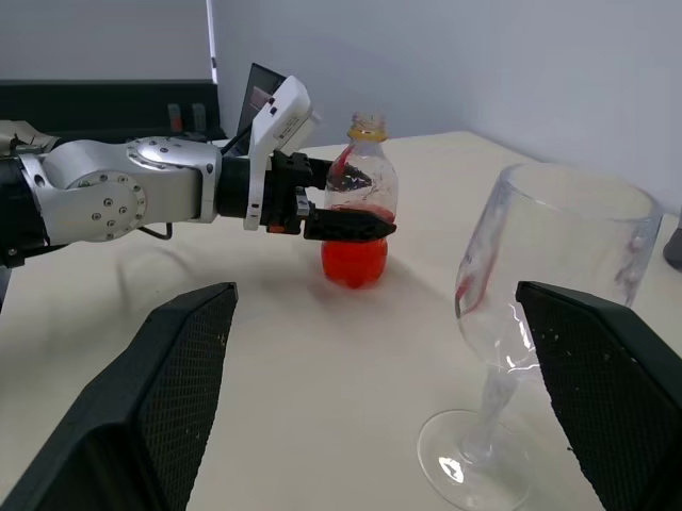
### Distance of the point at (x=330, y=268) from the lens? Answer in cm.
About 36.6 centimeters.

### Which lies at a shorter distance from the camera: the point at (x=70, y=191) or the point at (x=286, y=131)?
The point at (x=70, y=191).

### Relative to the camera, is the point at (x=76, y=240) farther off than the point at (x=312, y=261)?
Nope.

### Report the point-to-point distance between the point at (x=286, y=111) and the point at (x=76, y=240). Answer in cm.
About 16.0 centimeters.

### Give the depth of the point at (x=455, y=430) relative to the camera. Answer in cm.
About 25.2 centimeters.

